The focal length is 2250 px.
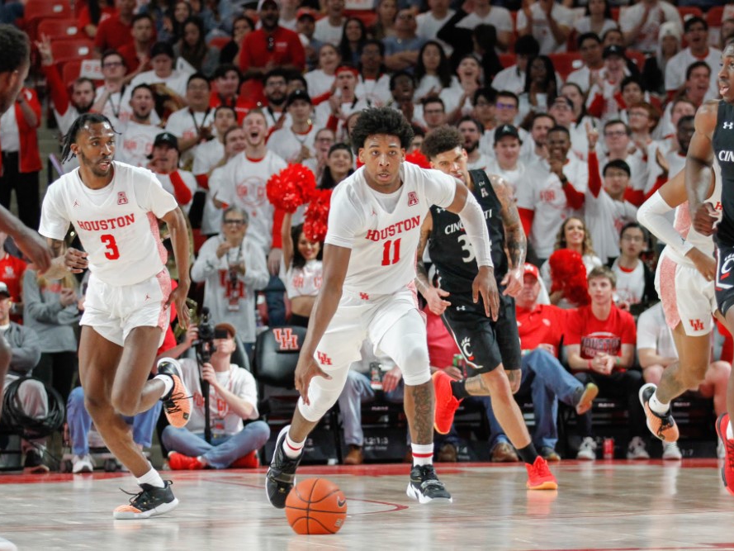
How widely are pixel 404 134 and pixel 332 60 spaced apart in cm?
1538

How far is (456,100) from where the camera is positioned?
2774 centimetres

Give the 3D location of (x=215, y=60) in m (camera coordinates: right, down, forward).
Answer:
(-2.00, -2.84, 29.79)

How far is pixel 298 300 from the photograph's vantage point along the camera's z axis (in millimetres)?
21672

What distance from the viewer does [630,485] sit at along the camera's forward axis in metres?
15.9

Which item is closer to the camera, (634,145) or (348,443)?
(348,443)

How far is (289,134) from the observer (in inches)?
1018

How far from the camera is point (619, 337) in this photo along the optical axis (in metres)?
21.9

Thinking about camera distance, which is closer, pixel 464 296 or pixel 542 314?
pixel 464 296

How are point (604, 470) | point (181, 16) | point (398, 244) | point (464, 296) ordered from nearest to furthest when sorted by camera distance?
point (398, 244), point (464, 296), point (604, 470), point (181, 16)

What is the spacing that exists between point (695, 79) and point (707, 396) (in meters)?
6.90

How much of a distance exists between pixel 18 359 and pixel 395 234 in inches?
306

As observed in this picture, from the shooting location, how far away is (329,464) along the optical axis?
21186mm

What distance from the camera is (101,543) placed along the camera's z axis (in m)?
10.4

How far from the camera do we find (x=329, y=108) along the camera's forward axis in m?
27.1

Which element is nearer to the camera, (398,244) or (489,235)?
(398,244)

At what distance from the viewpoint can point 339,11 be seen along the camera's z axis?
30408 millimetres

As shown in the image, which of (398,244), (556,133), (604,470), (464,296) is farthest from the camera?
(556,133)

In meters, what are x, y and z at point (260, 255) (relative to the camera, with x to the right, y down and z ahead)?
(-1.06, -0.20, 22.52)

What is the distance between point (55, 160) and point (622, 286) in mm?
7297

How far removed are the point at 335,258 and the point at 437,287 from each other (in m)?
4.27

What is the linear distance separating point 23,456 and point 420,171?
28.5ft

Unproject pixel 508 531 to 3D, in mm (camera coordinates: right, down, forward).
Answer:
(689, 1249, 11003)
